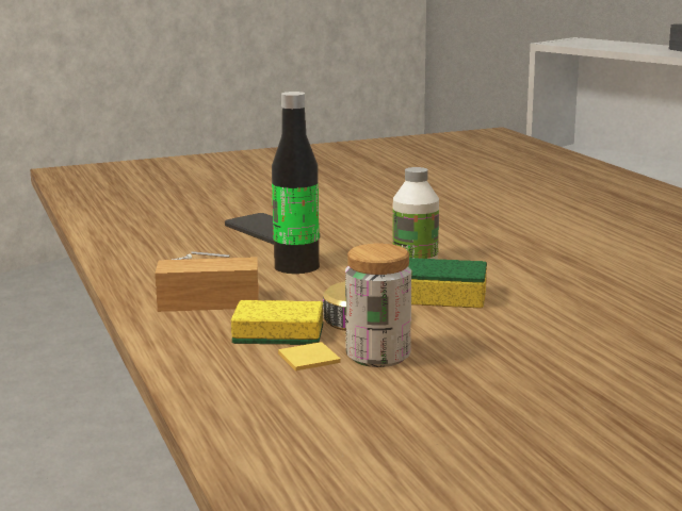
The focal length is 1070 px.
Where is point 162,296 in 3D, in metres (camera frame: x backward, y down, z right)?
(-1.264, 0.048, -0.210)

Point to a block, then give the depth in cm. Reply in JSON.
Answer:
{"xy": [206, 283], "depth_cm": 126.3}

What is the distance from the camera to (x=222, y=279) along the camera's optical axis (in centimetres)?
126.3

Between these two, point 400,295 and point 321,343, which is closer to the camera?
point 400,295

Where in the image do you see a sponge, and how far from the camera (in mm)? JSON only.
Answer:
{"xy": [277, 323], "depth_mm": 1160}

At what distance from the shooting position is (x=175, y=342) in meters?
1.178

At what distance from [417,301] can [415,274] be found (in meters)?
0.034

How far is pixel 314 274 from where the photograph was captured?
4.584 feet

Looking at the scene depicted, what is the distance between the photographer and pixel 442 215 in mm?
1663

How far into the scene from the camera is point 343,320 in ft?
3.930

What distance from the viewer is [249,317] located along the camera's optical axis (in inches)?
45.92

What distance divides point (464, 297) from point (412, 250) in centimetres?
15.3

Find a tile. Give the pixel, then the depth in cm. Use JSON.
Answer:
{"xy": [308, 356], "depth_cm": 112.5}

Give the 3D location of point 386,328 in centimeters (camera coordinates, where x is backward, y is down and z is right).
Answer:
(-108.9, 7.4, 4.6)

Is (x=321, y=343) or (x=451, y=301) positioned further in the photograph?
(x=451, y=301)

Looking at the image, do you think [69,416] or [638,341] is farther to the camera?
[69,416]

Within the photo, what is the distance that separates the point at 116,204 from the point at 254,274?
555mm

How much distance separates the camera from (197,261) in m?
1.296

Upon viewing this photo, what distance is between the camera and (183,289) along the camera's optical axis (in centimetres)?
126.3

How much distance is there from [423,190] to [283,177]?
0.597 feet

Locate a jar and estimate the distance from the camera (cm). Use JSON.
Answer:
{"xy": [378, 305], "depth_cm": 108.0}
